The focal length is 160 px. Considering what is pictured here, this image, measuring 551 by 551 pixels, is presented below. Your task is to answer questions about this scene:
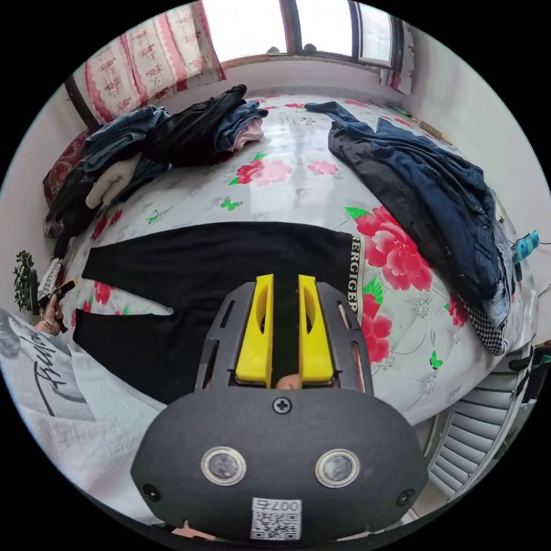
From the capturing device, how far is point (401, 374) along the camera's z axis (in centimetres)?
21.7

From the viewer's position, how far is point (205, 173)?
18.03 inches

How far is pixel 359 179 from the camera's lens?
383mm

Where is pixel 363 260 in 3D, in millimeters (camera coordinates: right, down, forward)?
(168, -39, 283)

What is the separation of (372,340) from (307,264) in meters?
0.187

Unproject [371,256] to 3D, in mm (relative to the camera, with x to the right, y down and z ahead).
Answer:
(200, -51, 301)

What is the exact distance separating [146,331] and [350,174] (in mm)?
689

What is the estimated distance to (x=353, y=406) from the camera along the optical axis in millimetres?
42

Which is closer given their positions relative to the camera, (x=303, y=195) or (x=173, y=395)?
(x=173, y=395)

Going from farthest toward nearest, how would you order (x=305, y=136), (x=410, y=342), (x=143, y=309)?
1. (x=305, y=136)
2. (x=143, y=309)
3. (x=410, y=342)

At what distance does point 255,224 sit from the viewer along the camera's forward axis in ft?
1.115

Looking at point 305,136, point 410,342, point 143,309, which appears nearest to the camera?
point 410,342

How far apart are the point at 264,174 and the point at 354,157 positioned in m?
0.295

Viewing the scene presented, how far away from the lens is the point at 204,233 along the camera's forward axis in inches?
13.66

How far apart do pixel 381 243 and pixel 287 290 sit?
23.9 cm

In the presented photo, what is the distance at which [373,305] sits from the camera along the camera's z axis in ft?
0.883

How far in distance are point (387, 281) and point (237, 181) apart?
0.471 meters

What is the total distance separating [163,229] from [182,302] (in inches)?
9.75

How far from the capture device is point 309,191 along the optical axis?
0.375 metres

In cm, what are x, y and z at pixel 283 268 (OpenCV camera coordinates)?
(1.5, -2.4, 30.2)

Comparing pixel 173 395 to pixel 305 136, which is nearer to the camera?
pixel 173 395

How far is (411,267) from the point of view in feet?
0.930
